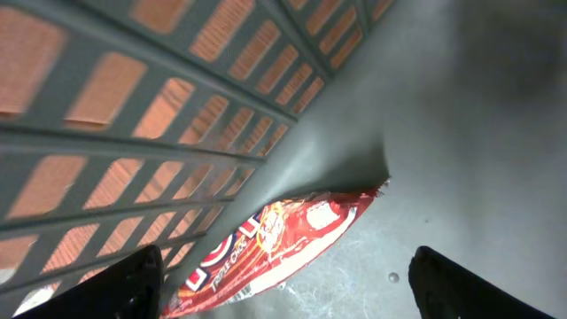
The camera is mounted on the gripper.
Is the gripper lined up with the red snack packet at (286, 235) to within 31mm? Write 1 for yes and 0 for no.
Answer: 0
